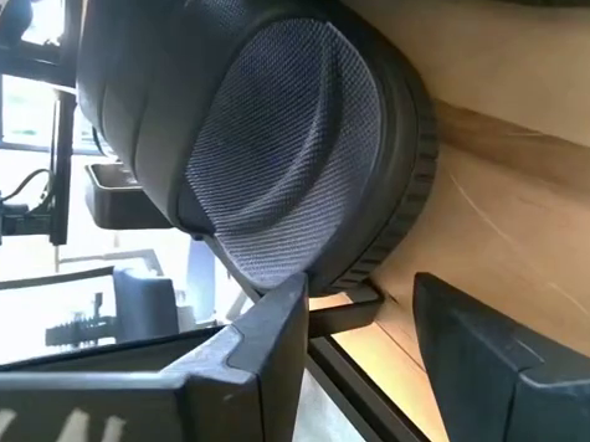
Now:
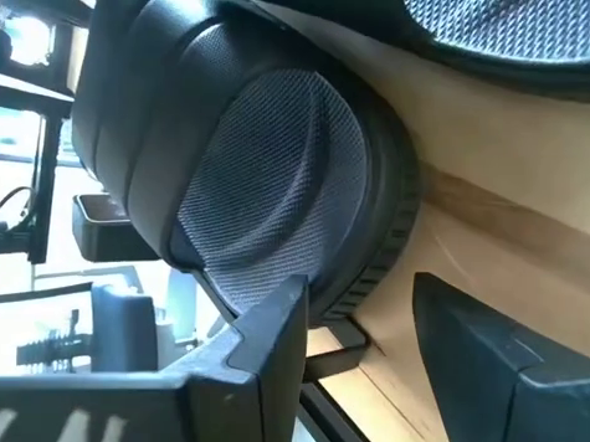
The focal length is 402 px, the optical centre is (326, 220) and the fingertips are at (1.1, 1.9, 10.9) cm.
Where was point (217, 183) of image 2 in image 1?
[224, 143]
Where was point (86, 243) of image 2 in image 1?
[99, 211]
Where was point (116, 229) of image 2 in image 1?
[127, 195]
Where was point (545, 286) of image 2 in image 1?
[574, 219]
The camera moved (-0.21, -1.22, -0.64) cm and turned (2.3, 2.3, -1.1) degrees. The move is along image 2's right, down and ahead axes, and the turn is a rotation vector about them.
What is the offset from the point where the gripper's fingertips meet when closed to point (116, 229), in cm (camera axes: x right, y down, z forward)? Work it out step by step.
Same point in image 1: (127, 195)
Lens distortion: small
With the camera's turn undone = (127, 195) rotated by (-2.3, -2.3, 1.1) degrees = (107, 207)
Disparity in y = 207 - 229 = -22 px
Pixels from centre = 207 - 220 = -13 px
Depth = (focal length * move down - pixels from centre * move ahead) / disparity = (402 * (-1.22) - (-13) * (-0.64)) / (-22) = (-490.44 - 8.32) / (-22) = -498.76 / (-22) = 22.7 cm
Right of the camera = (x - centre x) * depth / focal length = (116 - 326) * 22.7 / 402 = -11.9 cm
Down from the camera = (y - centre y) * depth / focal length = (229 - 220) * 22.7 / 402 = 0.5 cm
From the fingertips = (right, down, depth) - fingertips = (-11.9, 0.5, 22.7) - (1.1, 1.9, 10.9) = (-13.0, -1.4, 11.8) cm
Would closing now pinch that exact spot? no
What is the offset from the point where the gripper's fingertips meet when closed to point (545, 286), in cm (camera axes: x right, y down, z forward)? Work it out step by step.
Same point in image 1: (574, 219)
Lens distortion: small
With the camera's turn undone = (574, 219) rotated by (-2.3, -2.3, 1.1) degrees = (552, 239)
Disparity in y = 239 - 286 = -47 px
Pixels from centre = 239 - 220 = 19 px
Depth = (focal length * move down - pixels from centre * move ahead) / disparity = (402 * (-1.22) - 19 * (-0.64)) / (-47) = (-490.44 - (-12.16)) / (-47) = -478.28 / (-47) = 10.2 cm
Right of the camera = (x - centre x) * depth / focal length = (545 - 326) * 10.2 / 402 = 5.6 cm
Down from the camera = (y - centre y) * depth / focal length = (286 - 220) * 10.2 / 402 = 1.7 cm
From the fingertips = (right, down, depth) - fingertips = (5.6, 1.7, 10.2) - (1.1, 1.9, 10.9) = (4.5, -0.2, -0.7) cm
Would closing now pinch that exact spot? maybe
